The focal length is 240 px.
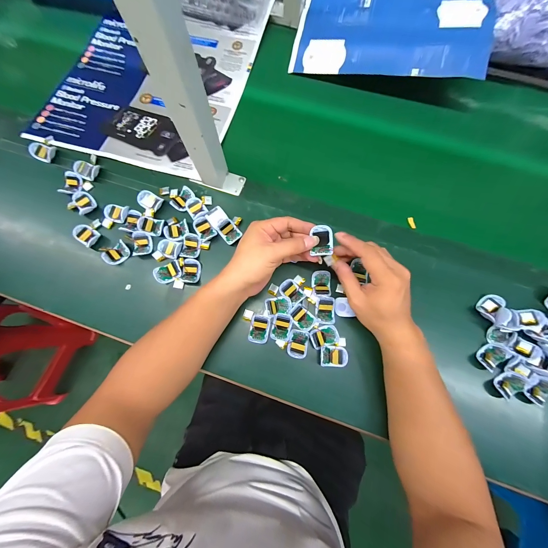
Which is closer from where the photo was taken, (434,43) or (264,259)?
(264,259)

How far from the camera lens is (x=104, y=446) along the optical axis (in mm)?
260

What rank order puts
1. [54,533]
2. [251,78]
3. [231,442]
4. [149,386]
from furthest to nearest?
[251,78], [231,442], [149,386], [54,533]

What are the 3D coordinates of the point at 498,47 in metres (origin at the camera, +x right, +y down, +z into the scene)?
(0.429, -0.432, 0.467)

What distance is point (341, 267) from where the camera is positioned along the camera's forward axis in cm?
33.4

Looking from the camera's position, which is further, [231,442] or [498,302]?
[231,442]

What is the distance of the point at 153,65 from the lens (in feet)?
0.79

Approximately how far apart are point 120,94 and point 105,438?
61.7cm

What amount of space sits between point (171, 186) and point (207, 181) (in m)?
0.08

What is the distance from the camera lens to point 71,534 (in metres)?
0.20

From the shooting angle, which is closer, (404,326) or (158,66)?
(158,66)

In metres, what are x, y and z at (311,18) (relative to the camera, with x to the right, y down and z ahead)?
(0.082, -0.553, 0.530)

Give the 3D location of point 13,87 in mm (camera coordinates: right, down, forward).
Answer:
(-749, -537, 705)

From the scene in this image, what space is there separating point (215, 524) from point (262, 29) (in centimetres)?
83.9

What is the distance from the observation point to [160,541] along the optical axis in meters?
0.22

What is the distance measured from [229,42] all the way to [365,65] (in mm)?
296

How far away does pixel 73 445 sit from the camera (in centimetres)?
25.2

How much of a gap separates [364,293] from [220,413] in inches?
15.06

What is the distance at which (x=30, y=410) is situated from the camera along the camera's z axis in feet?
3.59

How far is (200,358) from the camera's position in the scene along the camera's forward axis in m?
0.35

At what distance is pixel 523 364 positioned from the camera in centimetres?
37.2

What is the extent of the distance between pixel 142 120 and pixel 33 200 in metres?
0.38

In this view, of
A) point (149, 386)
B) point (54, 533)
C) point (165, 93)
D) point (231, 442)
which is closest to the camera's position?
point (54, 533)
